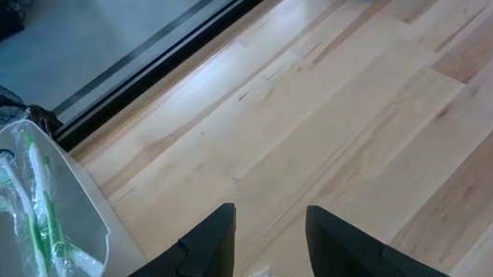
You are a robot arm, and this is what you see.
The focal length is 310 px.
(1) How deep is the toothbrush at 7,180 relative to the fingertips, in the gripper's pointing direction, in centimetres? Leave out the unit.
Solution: 15.9
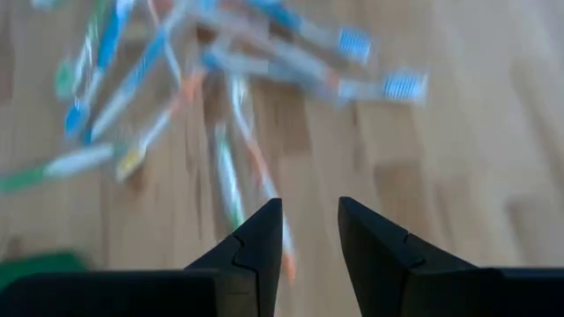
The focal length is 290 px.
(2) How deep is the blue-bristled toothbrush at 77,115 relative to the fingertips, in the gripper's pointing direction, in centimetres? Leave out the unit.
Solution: 14.9
